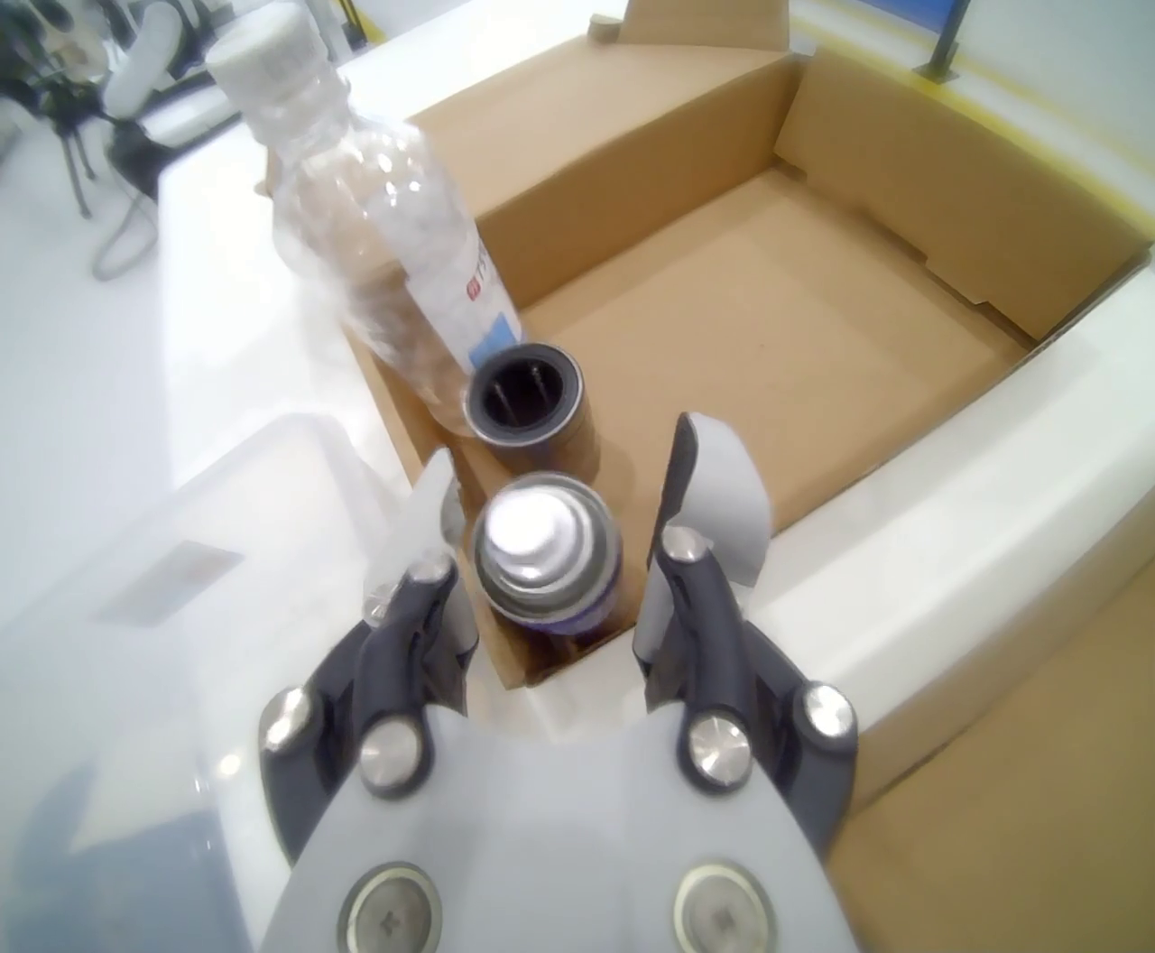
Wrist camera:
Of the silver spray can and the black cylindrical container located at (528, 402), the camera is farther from the black cylindrical container.
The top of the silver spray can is 11.4 cm above the tabletop.
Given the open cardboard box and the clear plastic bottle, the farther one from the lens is the open cardboard box.
